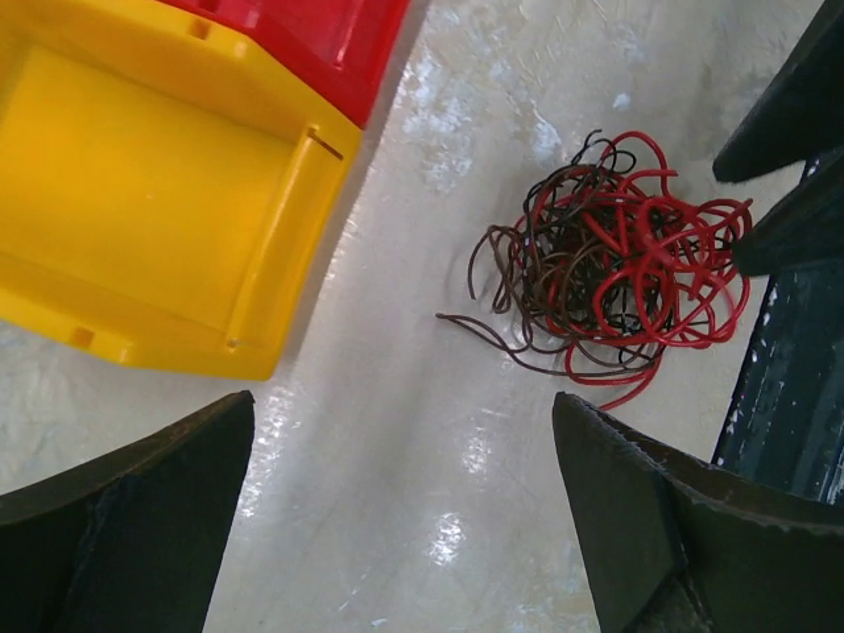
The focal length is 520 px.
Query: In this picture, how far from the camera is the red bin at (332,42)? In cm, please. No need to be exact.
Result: 21
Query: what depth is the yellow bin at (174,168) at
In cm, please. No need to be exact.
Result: 25
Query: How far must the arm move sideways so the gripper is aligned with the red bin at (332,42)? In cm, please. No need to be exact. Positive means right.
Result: -3
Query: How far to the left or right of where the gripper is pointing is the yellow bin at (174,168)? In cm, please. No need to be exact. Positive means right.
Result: -11
